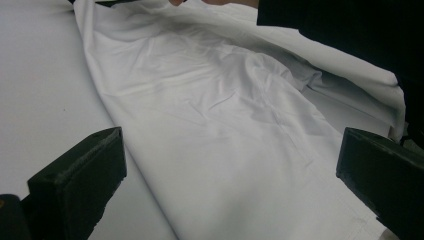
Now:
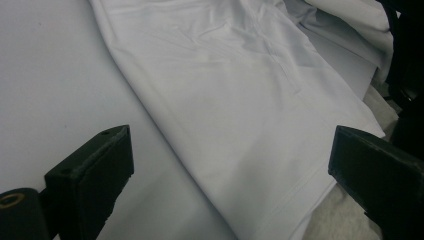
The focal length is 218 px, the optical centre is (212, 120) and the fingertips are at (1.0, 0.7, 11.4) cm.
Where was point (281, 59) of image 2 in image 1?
[290, 129]
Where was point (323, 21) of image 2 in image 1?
[329, 83]
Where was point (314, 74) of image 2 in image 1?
[324, 143]
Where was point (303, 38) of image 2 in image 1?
[311, 107]
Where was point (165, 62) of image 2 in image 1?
[175, 141]
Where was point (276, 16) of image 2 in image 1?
[283, 86]
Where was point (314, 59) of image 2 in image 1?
[323, 128]
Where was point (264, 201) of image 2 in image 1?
out of view
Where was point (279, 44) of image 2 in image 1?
[287, 114]
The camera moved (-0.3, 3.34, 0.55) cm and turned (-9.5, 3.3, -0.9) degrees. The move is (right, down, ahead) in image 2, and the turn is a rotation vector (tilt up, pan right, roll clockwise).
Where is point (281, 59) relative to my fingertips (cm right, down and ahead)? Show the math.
Match in image 1: (290, 129)
Lens distortion: small
Corrected for the turn = (290, 129) rotated by (9.5, -3.3, 0.9) degrees = (277, 94)
Shift in y = 94 - 59 = 35 px
Pixels from centre = 94 - 120 = -26 px
Depth = (focal length * move down - pixels from centre * move ahead) / shift = (218 * 3.34 - (-26) * 0.55) / 35 = (728.12 - (-14.3)) / 35 = 742.42 / 35 = 21.2 cm
Right of the camera = (x - centre x) * depth / focal length = (281 - 212) * 21.2 / 218 = 6.7 cm
Down from the camera = (y - centre y) * depth / focal length = (59 - 120) * 21.2 / 218 = -5.9 cm
From the fingertips = (right, down, depth) - fingertips = (6.7, -5.9, 21.2) - (1.0, 0.7, 11.4) = (5.7, -6.6, 9.8) cm
Between the fingers? no
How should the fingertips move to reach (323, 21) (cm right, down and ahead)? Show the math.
Match in image 1: (329, 83)
Lens distortion: small
Corrected for the turn = (329, 83) rotated by (9.5, -3.3, 0.9) degrees = (319, 48)
Shift in y = 48 - 21 = 27 px
Pixels from centre = 48 - 120 = -72 px
Depth = (focal length * move down - pixels from centre * move ahead) / shift = (218 * 3.34 - (-72) * 0.55) / 27 = (728.12 - (-39.6)) / 27 = 767.72 / 27 = 28.4 cm
Right of the camera: about 14.7 cm
Down from the camera: about -13.0 cm
From the fingertips = (right, down, depth) - fingertips = (14.7, -13.0, 28.4) - (1.0, 0.7, 11.4) = (13.7, -13.7, 17.0) cm
Between the fingers? no
